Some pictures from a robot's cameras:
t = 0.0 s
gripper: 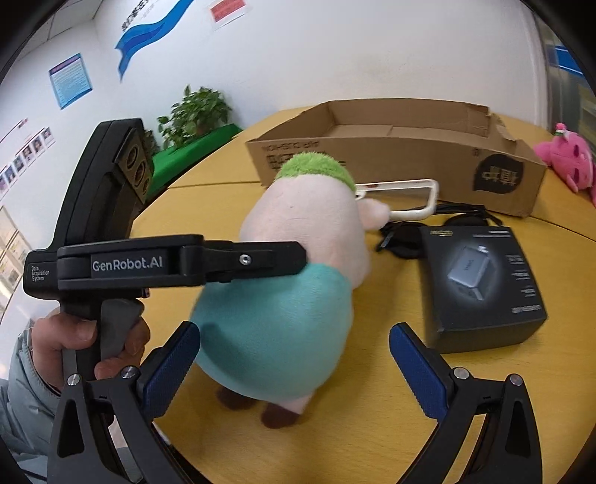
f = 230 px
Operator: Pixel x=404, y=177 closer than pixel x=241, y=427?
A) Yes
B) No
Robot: B
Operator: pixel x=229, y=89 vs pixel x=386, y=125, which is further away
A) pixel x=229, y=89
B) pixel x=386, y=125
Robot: A
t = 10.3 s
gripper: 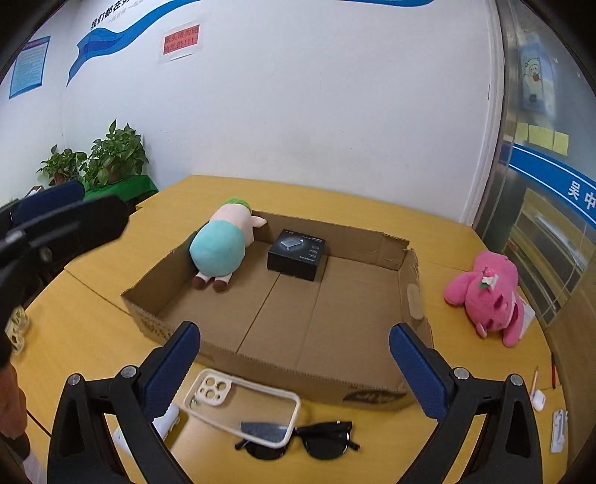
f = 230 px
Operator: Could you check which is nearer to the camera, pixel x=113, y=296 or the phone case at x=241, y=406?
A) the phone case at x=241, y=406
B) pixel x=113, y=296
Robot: A
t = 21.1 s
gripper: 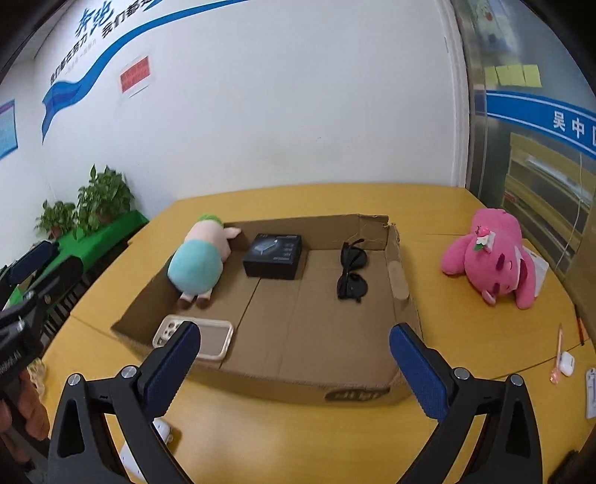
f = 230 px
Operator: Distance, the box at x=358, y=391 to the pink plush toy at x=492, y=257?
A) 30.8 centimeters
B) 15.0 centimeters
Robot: A
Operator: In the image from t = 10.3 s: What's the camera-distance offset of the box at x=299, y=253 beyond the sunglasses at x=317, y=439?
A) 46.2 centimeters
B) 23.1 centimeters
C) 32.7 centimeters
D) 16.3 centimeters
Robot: B
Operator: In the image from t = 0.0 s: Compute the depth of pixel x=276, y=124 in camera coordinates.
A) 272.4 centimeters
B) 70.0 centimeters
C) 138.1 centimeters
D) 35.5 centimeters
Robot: B
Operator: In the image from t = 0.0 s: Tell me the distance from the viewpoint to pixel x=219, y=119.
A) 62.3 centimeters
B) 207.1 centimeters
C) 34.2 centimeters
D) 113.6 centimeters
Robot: D
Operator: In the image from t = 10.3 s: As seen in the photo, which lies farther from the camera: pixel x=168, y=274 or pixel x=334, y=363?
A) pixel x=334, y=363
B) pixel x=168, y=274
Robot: B
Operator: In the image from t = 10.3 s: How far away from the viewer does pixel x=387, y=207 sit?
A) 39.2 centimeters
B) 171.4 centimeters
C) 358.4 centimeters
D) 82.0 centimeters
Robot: D
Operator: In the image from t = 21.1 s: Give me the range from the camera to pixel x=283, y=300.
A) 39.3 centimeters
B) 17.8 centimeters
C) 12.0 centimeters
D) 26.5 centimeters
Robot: A
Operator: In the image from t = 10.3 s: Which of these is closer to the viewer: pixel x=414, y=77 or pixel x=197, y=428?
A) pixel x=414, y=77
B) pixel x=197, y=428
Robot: B
